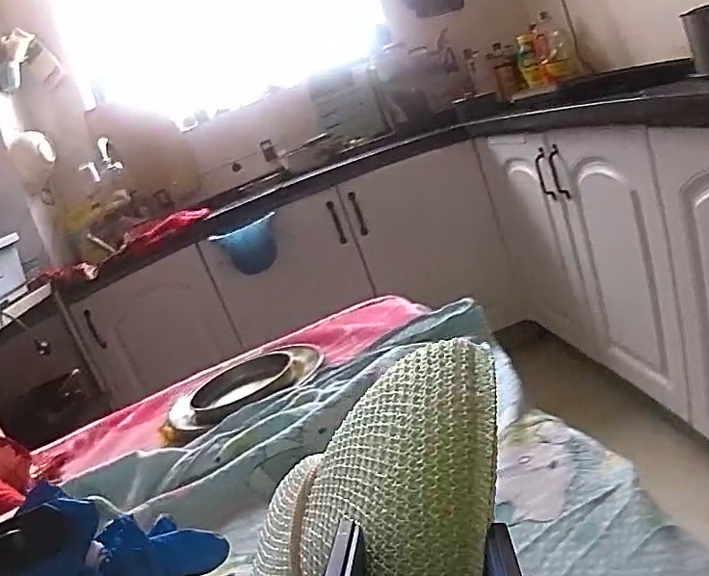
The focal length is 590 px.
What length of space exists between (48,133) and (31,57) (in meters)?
0.32

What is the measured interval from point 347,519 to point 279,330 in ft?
5.11

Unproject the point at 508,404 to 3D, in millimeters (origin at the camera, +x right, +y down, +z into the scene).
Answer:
(116, 87, 431)

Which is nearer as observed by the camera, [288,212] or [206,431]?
[206,431]

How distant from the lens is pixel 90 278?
1524 millimetres

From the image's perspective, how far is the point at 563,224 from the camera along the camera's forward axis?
131.8 cm

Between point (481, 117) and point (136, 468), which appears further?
point (481, 117)

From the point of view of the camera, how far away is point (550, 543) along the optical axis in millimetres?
291

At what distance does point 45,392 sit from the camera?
151.4cm

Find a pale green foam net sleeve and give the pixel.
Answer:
(418, 497)

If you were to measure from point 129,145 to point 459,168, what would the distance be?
1.20m

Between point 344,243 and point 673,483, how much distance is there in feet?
3.45

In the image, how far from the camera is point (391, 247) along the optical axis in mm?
1676

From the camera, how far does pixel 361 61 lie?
2.10 m

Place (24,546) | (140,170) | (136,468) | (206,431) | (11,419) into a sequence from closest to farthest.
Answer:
(24,546) → (136,468) → (206,431) → (11,419) → (140,170)

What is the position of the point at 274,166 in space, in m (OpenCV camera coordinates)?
(-0.295, -0.448, 2.119)

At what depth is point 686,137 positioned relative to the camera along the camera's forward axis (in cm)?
75.8

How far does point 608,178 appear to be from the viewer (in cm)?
103.7
